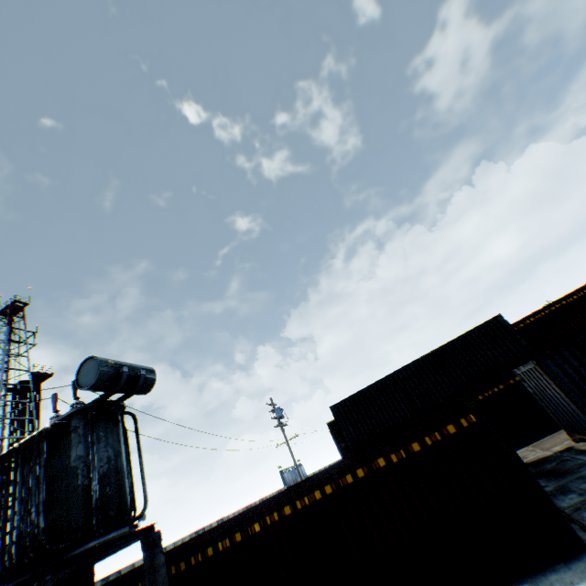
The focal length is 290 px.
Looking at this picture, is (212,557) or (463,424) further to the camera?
(212,557)

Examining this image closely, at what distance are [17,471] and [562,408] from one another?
15951 millimetres

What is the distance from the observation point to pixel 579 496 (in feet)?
23.4

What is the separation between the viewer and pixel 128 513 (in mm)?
6211

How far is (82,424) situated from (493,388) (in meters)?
18.2

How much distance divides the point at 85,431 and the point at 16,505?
1.65 metres

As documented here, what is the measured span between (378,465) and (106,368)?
6.93 m

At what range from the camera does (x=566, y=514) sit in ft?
21.9

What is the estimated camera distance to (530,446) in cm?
1343

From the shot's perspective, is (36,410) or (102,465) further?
(36,410)

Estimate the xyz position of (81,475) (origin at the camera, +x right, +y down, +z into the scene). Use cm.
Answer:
(-461, 399, 641)

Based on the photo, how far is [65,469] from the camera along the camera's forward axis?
6602 millimetres

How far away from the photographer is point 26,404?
3447 cm

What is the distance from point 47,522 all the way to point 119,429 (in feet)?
6.68

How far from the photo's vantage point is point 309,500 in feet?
23.7

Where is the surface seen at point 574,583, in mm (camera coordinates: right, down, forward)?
(4497, 4643, 4680)

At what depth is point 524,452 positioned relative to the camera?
12961mm

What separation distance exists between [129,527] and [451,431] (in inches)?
288

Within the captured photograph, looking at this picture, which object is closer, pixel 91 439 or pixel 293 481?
pixel 91 439

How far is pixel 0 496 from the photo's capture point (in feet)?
20.6

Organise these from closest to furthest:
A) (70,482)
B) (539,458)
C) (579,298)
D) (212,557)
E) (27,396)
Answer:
1. (70,482)
2. (212,557)
3. (539,458)
4. (579,298)
5. (27,396)

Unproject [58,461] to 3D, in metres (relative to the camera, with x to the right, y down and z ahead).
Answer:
(-5.42, 3.90, 6.76)

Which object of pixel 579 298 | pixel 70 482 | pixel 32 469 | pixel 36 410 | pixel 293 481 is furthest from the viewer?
pixel 293 481
